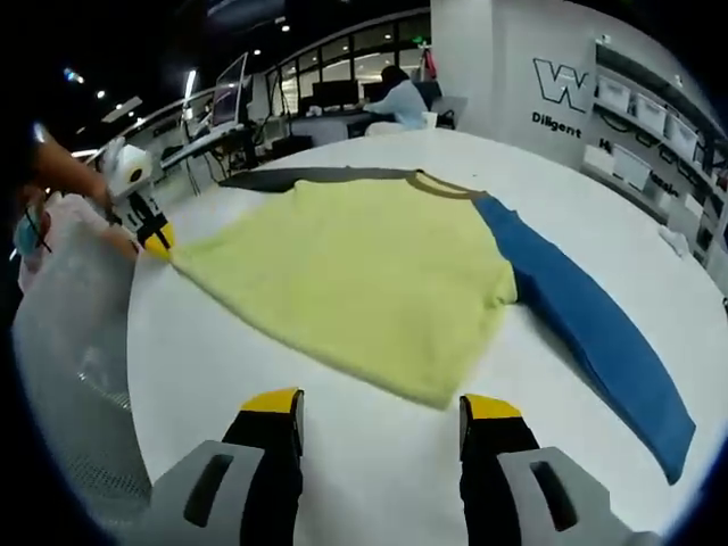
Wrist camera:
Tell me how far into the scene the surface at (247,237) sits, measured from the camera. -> 10.2 inches
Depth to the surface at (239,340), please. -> 6.2 inches
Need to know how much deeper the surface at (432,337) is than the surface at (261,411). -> 2.9 inches
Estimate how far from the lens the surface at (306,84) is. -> 146.7 inches
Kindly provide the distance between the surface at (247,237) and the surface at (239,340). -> 6.0 inches
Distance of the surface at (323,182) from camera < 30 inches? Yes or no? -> yes
